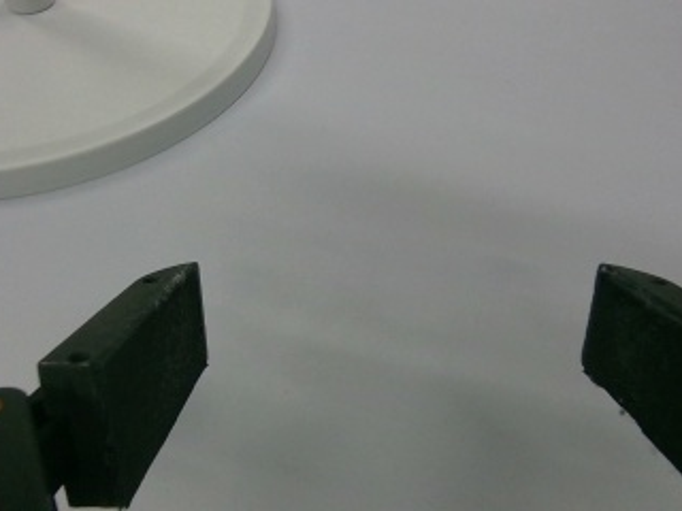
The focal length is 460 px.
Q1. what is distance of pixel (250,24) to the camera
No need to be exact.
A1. Estimated at 20 cm.

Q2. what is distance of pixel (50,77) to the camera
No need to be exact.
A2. Estimated at 17 cm.

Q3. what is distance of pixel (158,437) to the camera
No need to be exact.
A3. Estimated at 7 cm.

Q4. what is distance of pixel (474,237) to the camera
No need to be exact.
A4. Estimated at 15 cm.

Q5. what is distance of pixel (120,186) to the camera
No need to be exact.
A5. Estimated at 15 cm.

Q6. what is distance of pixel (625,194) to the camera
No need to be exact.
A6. Estimated at 16 cm.

